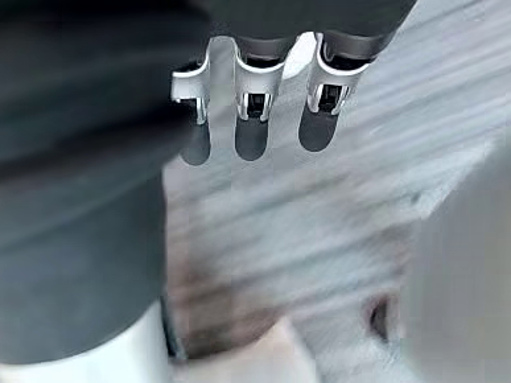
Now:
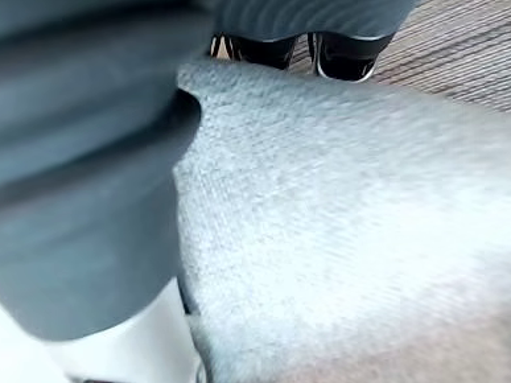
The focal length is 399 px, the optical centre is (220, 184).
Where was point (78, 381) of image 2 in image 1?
on the gripper
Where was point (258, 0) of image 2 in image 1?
on the gripper
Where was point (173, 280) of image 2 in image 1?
on the gripper
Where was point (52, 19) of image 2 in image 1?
on the gripper
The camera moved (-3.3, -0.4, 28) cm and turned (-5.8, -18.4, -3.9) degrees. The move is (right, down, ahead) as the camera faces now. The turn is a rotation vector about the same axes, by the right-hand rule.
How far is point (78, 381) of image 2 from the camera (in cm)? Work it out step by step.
Same point in image 1: it moves with the camera, so can't triangulate
Depth by eye ≈ 6.6 cm
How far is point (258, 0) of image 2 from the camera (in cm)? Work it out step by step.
Same point in image 1: it moves with the camera, so can't triangulate
Depth by eye ≈ 6.8 cm
